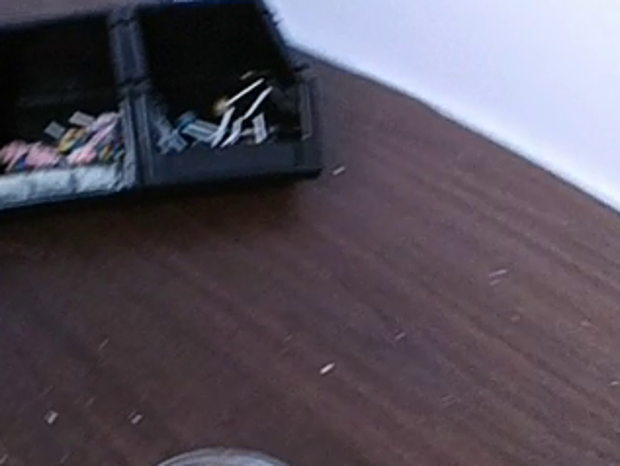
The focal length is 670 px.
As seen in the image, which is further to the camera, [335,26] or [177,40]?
[335,26]

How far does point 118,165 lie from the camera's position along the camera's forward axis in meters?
0.423

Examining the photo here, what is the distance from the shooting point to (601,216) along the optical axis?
516mm

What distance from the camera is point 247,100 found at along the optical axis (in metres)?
0.528

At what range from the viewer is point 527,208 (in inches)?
19.99

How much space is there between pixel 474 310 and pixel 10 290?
301 millimetres

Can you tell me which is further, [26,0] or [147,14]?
[26,0]

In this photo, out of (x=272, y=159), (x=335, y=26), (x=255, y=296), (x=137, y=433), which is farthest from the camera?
(x=335, y=26)

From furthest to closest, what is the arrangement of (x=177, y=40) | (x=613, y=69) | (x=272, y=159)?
(x=177, y=40)
(x=613, y=69)
(x=272, y=159)

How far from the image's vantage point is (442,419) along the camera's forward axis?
36.5cm

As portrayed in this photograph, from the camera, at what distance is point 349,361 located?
387mm

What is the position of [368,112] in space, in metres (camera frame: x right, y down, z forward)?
(0.052, -0.104, 0.571)

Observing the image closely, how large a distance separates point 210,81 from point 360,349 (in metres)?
0.282

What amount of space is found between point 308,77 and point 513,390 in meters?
0.245

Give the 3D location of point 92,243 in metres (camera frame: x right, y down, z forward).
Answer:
(-0.145, 0.006, 0.428)

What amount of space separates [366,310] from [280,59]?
196mm

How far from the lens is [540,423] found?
0.372 m

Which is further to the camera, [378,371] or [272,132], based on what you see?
[272,132]

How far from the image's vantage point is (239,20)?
21.11 inches

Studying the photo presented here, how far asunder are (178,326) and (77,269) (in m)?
0.083

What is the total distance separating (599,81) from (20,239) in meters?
0.457

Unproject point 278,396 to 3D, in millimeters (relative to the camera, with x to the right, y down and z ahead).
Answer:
(-17, 91, 363)

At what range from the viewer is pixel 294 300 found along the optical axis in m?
0.413
